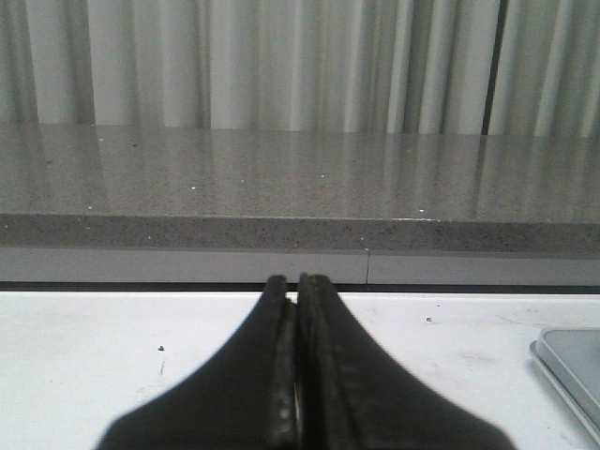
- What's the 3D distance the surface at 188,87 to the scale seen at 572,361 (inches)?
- Looks like 38 in.
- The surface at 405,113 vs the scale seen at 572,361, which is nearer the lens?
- The scale seen at 572,361 sits closer.
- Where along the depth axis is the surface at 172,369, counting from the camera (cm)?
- The camera is 42 cm from the surface at 172,369.
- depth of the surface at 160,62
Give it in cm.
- About 107 cm.
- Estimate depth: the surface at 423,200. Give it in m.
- The depth is 0.61 m.
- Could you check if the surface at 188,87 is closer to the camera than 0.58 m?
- no
